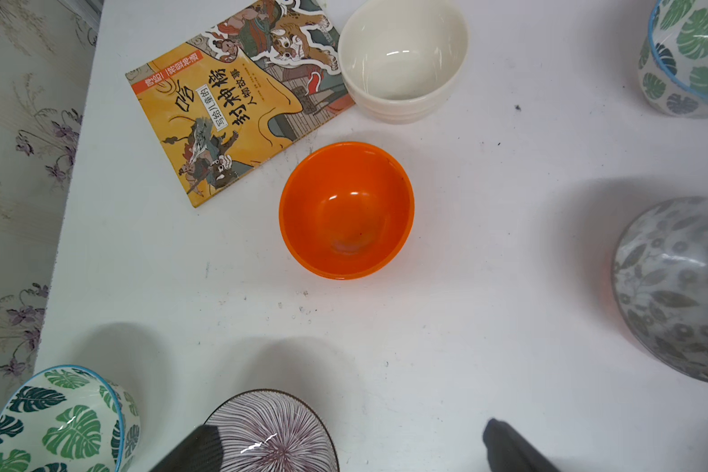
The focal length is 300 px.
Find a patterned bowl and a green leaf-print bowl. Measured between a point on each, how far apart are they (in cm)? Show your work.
Patterned bowl: at (701, 261), depth ≈ 23.7 cm
Green leaf-print bowl: at (66, 431), depth ≈ 28.3 cm
Difference in the image plane ≈ 56.2 cm
Depth difference = 28.3 - 23.7 = 4.6 cm
Distance = √(difference in the image plane² + depth difference²) = √(56.2² + 4.6²) = 56.4 cm
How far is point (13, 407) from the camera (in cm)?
25.4
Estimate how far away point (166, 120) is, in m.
0.340
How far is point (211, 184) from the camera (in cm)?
32.8
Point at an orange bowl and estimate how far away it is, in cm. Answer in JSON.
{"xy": [345, 214], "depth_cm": 27.7}
